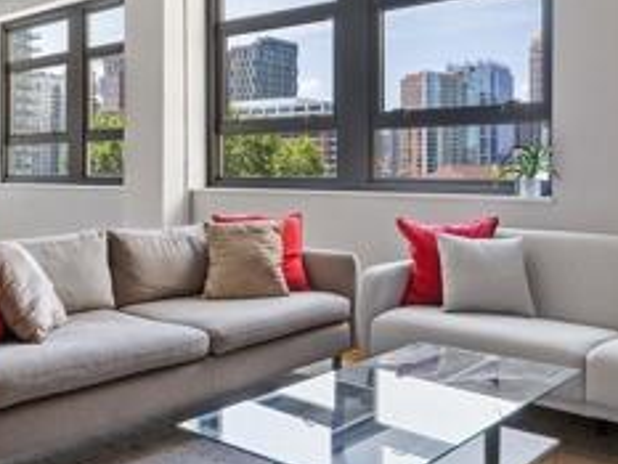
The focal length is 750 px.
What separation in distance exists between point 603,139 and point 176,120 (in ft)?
9.48

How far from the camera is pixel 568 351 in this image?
9.59ft

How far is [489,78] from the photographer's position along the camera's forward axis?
13.7 feet

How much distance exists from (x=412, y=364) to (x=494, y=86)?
2034mm

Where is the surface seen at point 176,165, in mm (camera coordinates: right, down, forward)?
(-961, -486, 5314)

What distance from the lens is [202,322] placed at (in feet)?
10.2

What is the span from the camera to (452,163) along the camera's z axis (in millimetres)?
4375

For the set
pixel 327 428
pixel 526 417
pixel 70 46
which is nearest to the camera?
pixel 327 428

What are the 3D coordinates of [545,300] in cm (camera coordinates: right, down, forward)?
(106, 30, 352)

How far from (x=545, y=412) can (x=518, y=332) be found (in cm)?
59

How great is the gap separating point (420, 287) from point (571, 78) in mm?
1273

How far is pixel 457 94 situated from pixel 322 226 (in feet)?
3.85

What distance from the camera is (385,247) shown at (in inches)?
176

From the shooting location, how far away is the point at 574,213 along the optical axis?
3.77m

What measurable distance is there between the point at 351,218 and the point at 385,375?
2.12 metres

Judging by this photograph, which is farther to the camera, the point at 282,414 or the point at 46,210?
the point at 46,210

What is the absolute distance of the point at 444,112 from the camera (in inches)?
172

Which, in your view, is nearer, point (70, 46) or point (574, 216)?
point (574, 216)

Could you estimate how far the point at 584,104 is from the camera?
370 centimetres

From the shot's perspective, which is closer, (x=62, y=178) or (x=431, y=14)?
(x=431, y=14)

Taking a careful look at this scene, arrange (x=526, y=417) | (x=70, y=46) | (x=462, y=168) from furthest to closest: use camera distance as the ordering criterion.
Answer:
(x=70, y=46), (x=462, y=168), (x=526, y=417)

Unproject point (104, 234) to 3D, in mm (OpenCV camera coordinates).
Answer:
(-978, 6, 3524)

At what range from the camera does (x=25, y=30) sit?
7.01 m
